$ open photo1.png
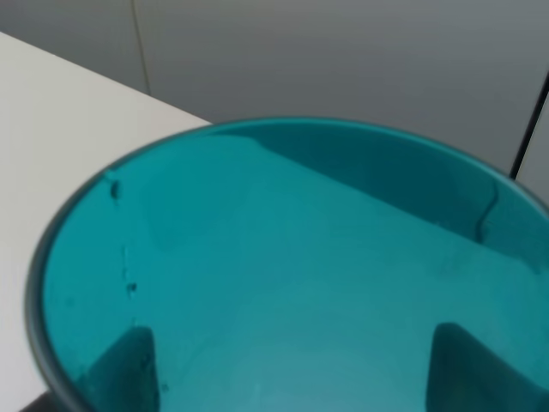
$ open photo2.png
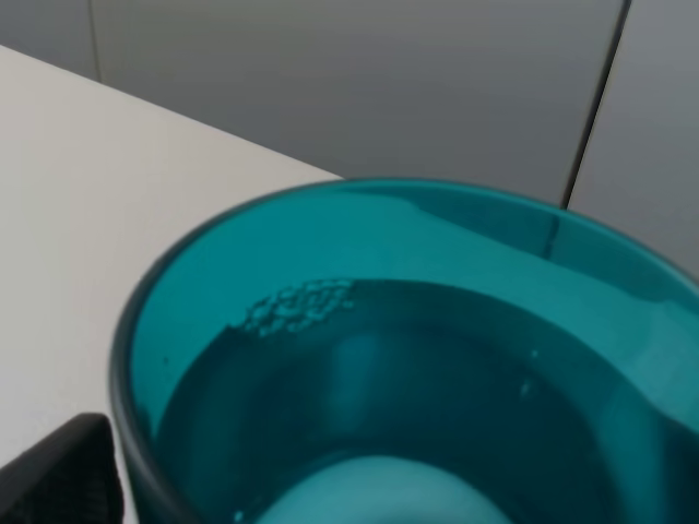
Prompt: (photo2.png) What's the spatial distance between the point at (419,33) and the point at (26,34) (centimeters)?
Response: 35.7

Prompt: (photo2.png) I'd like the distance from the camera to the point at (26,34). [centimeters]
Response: 56.2

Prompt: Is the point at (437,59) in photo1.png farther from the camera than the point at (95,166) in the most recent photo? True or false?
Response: True.

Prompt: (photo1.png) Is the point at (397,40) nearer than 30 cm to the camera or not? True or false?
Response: False.

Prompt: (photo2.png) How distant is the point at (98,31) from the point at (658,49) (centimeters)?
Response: 39.7

